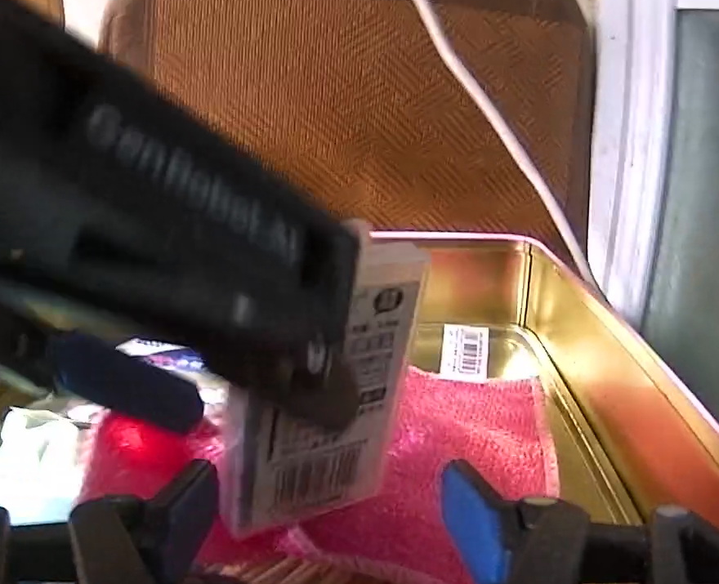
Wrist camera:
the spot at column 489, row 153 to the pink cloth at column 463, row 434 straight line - 26.9 centimeters
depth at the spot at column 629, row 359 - 23.5 centimeters
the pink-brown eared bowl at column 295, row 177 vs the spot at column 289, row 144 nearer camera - No pink-brown eared bowl in view
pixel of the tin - column 586, row 377
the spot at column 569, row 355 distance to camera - 30.6 centimeters
